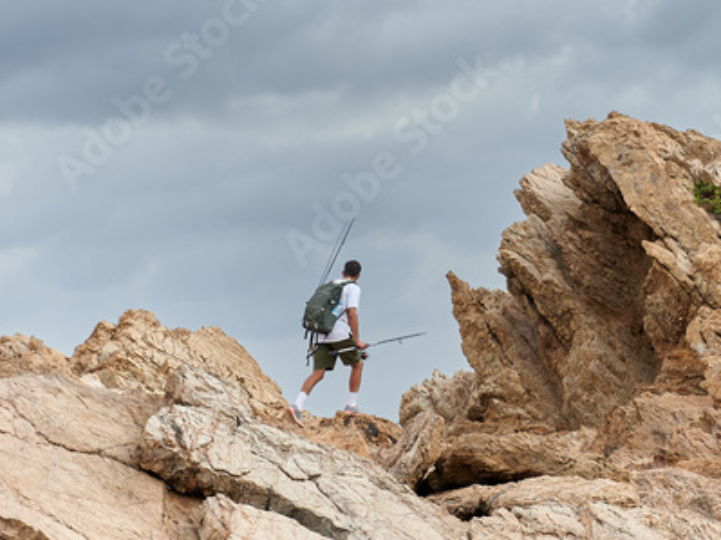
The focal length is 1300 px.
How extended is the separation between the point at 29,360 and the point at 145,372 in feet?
20.8

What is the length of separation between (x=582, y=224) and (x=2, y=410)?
15579 mm

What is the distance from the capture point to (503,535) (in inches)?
780

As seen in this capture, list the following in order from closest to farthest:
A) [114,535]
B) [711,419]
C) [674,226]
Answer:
[114,535], [711,419], [674,226]

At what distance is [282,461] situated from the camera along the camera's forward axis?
2250cm

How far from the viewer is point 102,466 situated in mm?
21962

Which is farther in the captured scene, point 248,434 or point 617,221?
point 617,221

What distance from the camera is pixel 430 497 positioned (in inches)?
1011

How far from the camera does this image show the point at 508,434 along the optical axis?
26.4m

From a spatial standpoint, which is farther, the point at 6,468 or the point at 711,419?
the point at 711,419

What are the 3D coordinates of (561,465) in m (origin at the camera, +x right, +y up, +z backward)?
(3.83, -3.71, -24.77)

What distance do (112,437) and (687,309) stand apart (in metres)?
12.7

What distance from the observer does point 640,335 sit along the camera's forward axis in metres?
31.6

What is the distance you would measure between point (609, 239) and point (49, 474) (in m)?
16.2

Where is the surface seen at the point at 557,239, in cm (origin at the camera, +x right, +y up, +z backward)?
(504, 77, -3299)

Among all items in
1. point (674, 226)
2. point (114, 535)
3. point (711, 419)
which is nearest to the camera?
point (114, 535)

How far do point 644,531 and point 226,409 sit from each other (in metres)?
8.03

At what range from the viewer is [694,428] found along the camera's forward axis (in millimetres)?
24588

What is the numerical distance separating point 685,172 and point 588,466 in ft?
32.4

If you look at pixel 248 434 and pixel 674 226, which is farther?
pixel 674 226

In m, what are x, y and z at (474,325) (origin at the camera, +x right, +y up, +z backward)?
(3.03, -1.48, -34.46)

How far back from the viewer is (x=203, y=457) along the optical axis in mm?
21982

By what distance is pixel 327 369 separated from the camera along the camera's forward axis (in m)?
29.6
